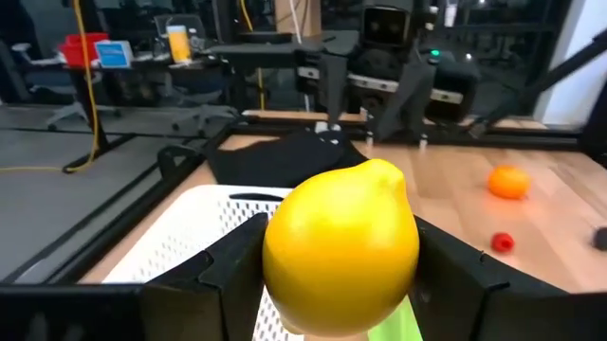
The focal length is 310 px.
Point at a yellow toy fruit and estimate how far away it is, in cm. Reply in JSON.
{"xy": [342, 241], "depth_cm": 7.4}
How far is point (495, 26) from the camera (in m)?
3.393
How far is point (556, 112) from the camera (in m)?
2.776
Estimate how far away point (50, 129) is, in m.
3.132
